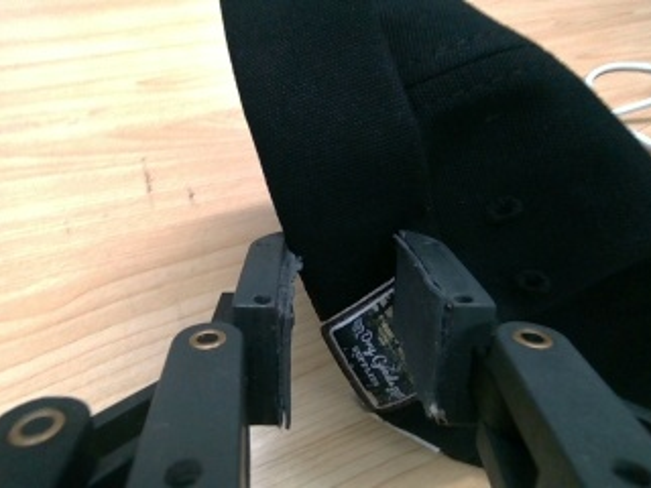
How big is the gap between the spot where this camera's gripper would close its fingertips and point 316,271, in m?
0.017

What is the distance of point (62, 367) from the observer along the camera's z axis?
0.560 feet

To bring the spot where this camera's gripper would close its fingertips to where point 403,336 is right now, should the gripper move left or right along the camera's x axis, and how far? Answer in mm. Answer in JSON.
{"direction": "right", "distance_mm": 20}

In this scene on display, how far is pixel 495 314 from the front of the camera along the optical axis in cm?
7.9

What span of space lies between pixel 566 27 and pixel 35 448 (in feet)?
1.707

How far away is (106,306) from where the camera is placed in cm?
19.0

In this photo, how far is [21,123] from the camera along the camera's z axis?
25.8cm

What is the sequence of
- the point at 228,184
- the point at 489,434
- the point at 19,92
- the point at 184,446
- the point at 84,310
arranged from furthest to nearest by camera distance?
1. the point at 19,92
2. the point at 228,184
3. the point at 84,310
4. the point at 489,434
5. the point at 184,446

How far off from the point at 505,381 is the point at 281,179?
0.223 feet

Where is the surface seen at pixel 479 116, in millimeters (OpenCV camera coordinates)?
(47, -39, 139)

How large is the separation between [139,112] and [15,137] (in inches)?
2.86

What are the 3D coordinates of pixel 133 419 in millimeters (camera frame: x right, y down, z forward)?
(-29, 27, 65)

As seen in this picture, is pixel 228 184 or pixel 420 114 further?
pixel 228 184

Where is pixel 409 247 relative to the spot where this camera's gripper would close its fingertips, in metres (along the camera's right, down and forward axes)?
(0.021, 0.005, -0.003)

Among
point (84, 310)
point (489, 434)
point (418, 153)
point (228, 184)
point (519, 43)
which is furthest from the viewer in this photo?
point (228, 184)

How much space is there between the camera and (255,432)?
166 millimetres

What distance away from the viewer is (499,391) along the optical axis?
72mm

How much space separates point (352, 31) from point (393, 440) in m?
0.143

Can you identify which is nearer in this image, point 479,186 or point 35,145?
point 479,186

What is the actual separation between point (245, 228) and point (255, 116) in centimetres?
12.4

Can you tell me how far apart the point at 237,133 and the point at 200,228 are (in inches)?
3.18

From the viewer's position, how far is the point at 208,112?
28.6 centimetres

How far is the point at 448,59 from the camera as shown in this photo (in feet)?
0.430

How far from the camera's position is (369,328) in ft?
0.398

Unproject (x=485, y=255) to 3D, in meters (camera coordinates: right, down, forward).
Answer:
(0.048, 0.003, 0.136)

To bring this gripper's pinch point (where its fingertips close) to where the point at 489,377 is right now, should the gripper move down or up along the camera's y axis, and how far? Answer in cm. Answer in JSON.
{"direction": "down", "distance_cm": 2.7}

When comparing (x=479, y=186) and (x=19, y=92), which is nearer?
(x=479, y=186)
